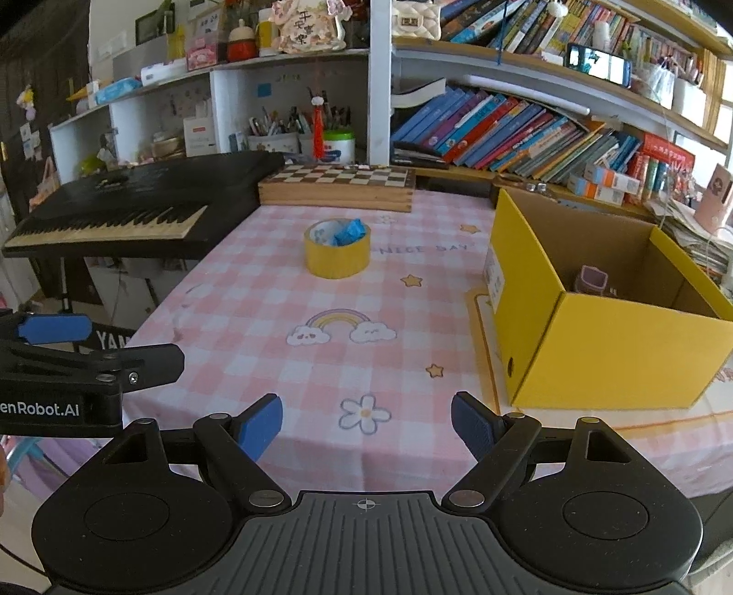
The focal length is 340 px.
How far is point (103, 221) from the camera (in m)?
0.571
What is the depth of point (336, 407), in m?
0.265
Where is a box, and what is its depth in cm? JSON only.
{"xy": [653, 346], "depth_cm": 19.9}
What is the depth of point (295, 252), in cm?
46.4
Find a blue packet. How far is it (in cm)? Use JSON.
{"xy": [355, 230], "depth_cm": 40.5}
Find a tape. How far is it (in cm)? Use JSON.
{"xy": [326, 261], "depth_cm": 39.8}
